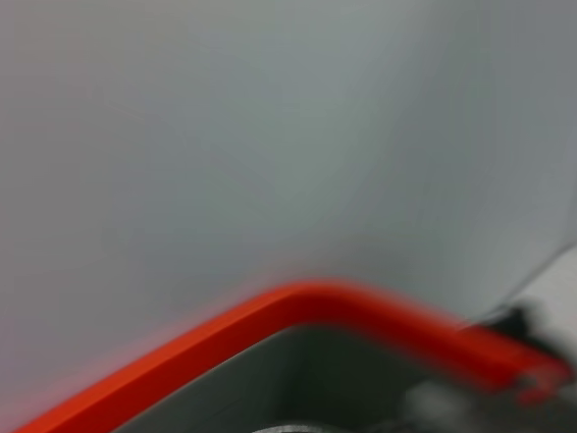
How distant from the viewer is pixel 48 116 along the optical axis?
0.195 meters

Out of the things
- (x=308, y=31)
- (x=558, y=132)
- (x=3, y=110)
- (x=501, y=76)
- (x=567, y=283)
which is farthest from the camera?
(x=567, y=283)

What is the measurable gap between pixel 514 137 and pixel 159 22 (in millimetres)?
331

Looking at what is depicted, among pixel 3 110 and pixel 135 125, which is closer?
pixel 3 110

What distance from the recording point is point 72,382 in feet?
0.799

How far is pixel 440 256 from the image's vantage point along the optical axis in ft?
1.480

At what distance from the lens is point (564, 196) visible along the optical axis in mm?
596

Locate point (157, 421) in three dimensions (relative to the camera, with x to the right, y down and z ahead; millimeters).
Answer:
(-58, 91, 275)

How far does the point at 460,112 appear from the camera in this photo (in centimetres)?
39.5

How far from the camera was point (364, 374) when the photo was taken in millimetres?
345

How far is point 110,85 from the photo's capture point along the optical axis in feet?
0.680

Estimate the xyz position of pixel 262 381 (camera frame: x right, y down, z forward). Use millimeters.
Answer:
(-13, 85, 320)

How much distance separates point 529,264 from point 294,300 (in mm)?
363

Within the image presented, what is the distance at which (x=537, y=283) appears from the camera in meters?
0.638

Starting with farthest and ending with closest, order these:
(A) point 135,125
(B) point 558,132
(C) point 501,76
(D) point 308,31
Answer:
1. (B) point 558,132
2. (C) point 501,76
3. (D) point 308,31
4. (A) point 135,125

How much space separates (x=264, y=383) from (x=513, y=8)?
0.898 ft

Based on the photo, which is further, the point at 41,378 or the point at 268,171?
the point at 268,171

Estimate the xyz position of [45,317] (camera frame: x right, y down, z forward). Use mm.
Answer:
(-87, 36, 223)

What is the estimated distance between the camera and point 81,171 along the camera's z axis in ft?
0.692

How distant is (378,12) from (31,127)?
0.175m

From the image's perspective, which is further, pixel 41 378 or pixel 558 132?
pixel 558 132

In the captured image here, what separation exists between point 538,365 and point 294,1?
0.198 metres

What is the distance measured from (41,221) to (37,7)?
69 mm
